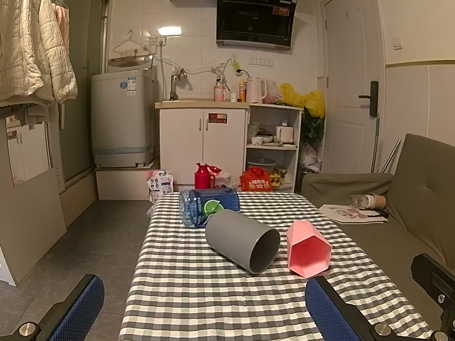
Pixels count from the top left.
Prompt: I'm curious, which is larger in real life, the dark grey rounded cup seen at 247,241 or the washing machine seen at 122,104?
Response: the washing machine

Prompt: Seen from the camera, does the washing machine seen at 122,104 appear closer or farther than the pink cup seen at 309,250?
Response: farther

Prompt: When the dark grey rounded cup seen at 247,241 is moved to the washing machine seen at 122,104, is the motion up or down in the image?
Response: up

